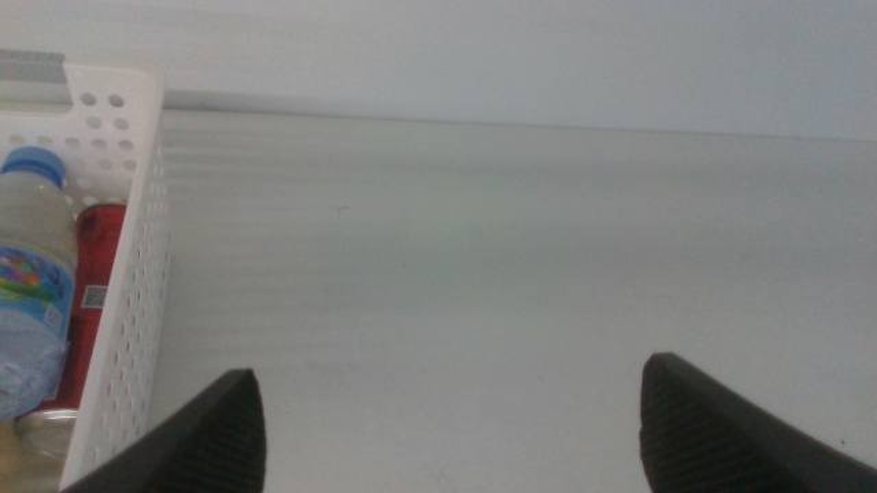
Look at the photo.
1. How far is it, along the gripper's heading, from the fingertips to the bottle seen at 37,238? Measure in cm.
21.0
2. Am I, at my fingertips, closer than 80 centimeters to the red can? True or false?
true
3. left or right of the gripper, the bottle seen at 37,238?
left
